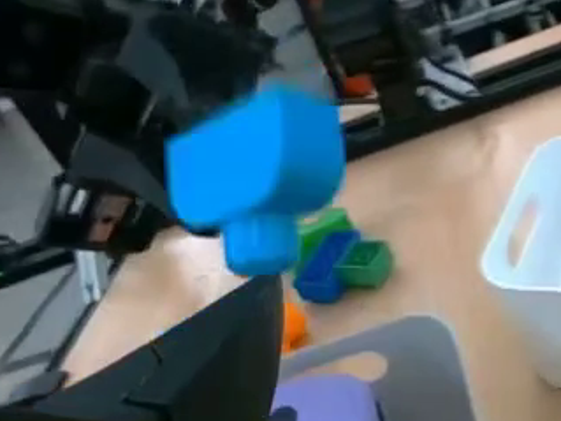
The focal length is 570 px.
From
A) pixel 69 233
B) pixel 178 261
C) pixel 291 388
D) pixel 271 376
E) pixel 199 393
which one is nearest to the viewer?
pixel 199 393

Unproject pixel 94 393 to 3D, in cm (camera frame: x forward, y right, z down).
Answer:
(6.9, -2.0, 2.0)

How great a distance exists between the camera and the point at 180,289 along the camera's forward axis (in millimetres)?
572

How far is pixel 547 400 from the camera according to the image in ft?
0.915

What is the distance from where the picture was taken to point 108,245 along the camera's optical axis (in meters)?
0.315

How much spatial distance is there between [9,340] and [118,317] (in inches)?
91.26

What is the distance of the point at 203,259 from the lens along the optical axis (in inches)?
23.67

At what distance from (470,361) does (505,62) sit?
0.420 meters

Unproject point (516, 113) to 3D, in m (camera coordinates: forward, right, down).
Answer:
(0.549, 0.241, -0.100)

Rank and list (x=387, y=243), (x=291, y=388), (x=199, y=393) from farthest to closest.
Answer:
(x=387, y=243), (x=291, y=388), (x=199, y=393)

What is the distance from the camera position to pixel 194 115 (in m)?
0.226

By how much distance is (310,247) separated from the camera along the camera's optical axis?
48.2cm

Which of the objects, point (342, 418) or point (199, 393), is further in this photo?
point (342, 418)

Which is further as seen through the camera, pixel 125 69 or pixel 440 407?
pixel 440 407

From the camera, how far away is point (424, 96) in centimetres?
61.0

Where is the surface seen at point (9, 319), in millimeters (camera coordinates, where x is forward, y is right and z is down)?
(2824, -1184, 487)

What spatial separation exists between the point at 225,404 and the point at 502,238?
240 millimetres

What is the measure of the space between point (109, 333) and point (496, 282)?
40.8cm

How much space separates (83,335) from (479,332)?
0.392m

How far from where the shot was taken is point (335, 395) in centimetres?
24.8

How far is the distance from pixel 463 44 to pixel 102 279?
1.829 meters

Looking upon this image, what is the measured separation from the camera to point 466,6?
203.1 centimetres

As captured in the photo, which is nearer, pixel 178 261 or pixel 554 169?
pixel 554 169
